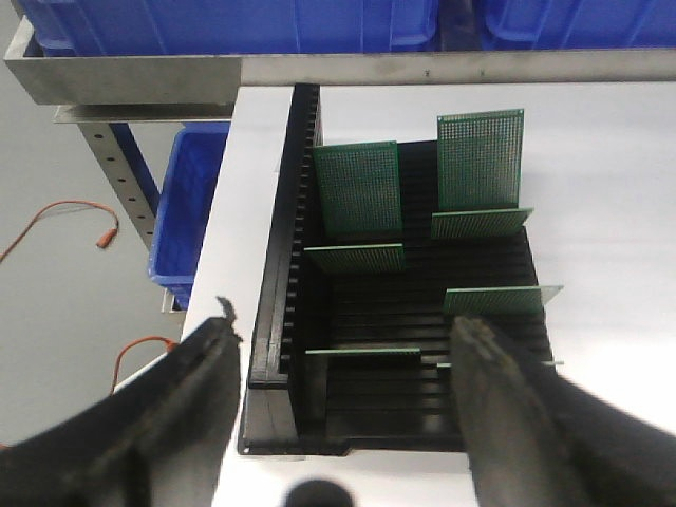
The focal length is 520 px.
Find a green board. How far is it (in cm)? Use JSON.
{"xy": [480, 143], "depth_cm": 37.6}
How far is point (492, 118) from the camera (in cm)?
36.6
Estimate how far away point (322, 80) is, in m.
0.551
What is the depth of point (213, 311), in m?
0.391
